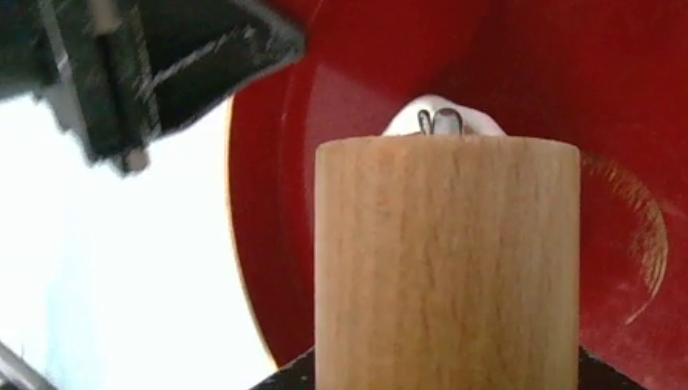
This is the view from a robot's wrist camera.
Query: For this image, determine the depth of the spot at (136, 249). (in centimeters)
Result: In this image, the depth of the spot at (136, 249) is roughly 40.6 centimetres.
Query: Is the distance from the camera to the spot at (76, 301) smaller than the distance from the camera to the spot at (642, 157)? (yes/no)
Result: no
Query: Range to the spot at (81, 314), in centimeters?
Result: From the look of it, the spot at (81, 314) is 46.0 centimetres from the camera.
